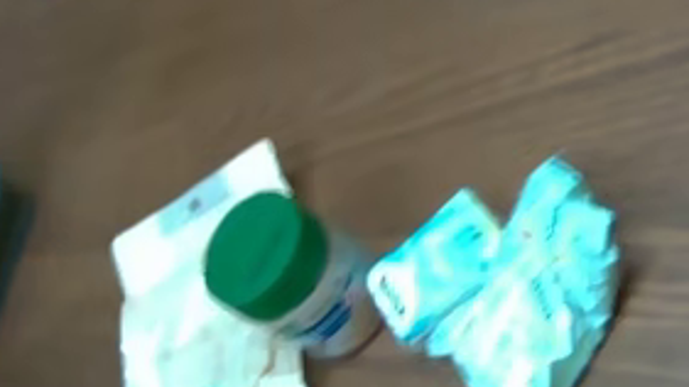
The green-lidded jar measures 2.3 inches across.
The camera is separated from the green-lidded jar by 15.3 inches.
At its longest, the green-lidded jar measures roughly 3.9 inches.
